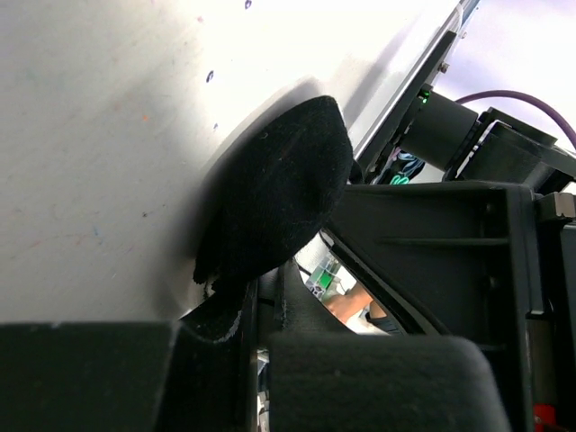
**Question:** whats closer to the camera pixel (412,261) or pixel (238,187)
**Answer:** pixel (238,187)

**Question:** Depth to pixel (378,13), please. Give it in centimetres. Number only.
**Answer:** 13

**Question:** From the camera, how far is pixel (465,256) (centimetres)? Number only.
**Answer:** 14

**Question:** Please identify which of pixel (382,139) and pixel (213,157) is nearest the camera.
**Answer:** pixel (213,157)

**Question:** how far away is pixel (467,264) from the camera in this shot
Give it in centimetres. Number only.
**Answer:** 14

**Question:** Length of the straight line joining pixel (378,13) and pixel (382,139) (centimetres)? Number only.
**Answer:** 18

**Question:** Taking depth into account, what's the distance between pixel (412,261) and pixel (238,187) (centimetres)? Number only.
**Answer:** 8

